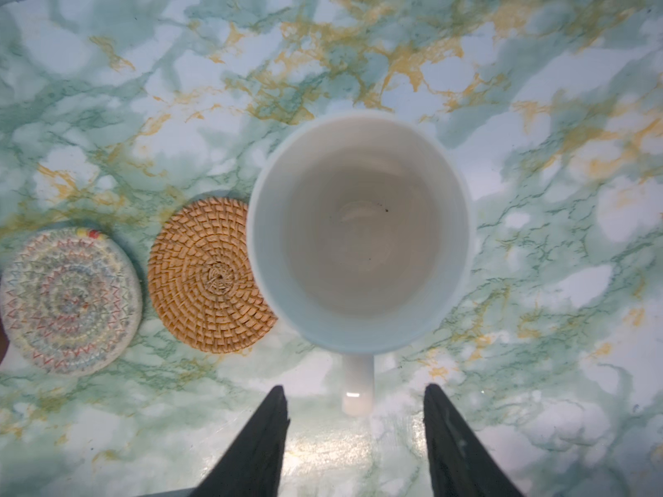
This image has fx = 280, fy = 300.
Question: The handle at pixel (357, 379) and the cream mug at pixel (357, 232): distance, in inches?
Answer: Approximately 4 in.

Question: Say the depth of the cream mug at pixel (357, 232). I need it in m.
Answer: Approximately 0.20 m.

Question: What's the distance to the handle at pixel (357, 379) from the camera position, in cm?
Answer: Approximately 21 cm.

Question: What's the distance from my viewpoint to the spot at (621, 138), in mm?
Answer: Approximately 181 mm.

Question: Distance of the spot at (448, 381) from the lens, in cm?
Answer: Approximately 20 cm.

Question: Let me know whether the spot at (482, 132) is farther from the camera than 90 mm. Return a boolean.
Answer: True

